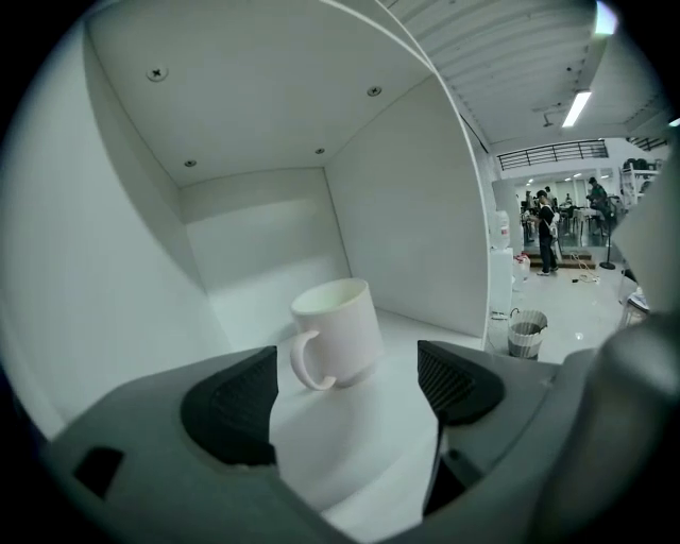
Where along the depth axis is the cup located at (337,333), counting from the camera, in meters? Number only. 0.126
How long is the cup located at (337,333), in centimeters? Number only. 11.0
